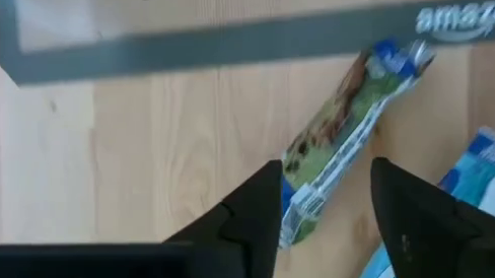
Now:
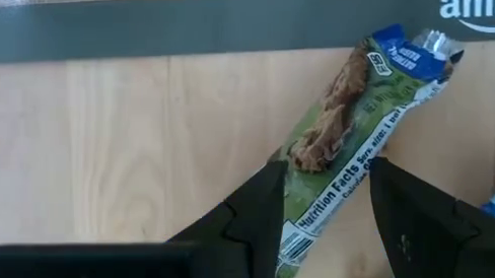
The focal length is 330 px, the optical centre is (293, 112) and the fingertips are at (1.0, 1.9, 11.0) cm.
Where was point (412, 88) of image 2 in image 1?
[395, 84]
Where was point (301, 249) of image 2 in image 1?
[316, 205]
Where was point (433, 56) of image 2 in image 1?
[414, 59]
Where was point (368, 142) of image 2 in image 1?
[362, 123]
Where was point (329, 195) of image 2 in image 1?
[334, 163]
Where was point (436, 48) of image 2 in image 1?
[419, 53]
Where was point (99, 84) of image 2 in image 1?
[173, 90]
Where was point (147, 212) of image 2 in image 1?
[203, 183]
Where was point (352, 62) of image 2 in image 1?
[355, 67]
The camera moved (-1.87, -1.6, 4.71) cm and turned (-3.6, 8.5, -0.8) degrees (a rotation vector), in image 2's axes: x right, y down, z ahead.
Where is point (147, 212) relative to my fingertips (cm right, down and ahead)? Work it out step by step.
In image 1: (203, 183)
Lens distortion: small
Corrected for the turn = (203, 183) rotated by (3.6, -8.5, 0.8) degrees = (148, 163)
Disparity in y = 163 − 212 = -49 px
Pixels from centre = 163 − 112 = 51 px
Depth = (focal length × move down − pixels from centre × move ahead) ÷ disparity = (330 × (-1.6) − 51 × 4.71) ÷ (-49) = (-528 − 240.21) ÷ (-49) = -768.21 ÷ (-49) = 15.7 cm
Right of the camera = (x − centre x) × depth ÷ focal length = (147 − 293) × 15.7 ÷ 330 = -6.9 cm
Down from the camera = (y − centre y) × depth ÷ focal length = (212 − 112) × 15.7 ÷ 330 = 4.8 cm
Offset = (right, down, depth) − fingertips = (-6.9, 4.8, 15.7) − (1.0, 1.9, 11.0) = (-7.9, 2.9, 4.7) cm
Between the fingers? no
